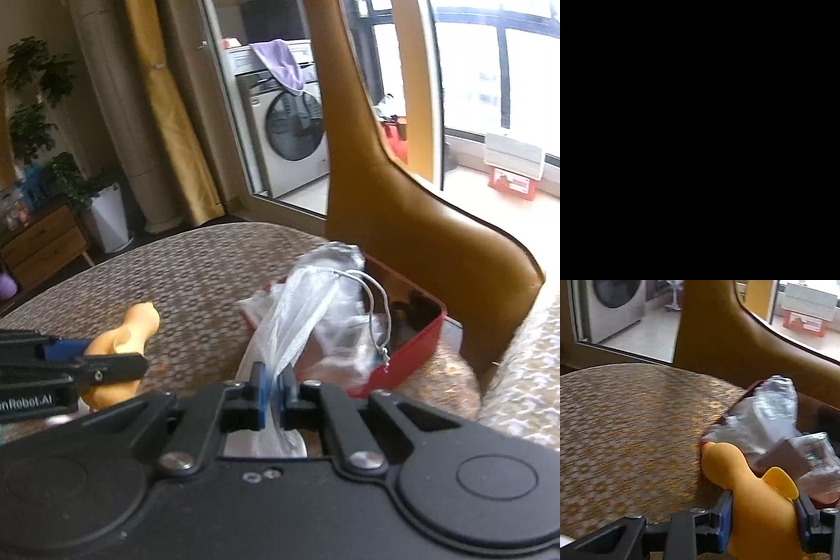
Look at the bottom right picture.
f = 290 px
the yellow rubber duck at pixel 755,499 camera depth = 0.120 metres.
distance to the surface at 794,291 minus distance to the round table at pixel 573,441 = 1.491 metres.
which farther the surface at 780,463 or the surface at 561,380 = The surface at 561,380.
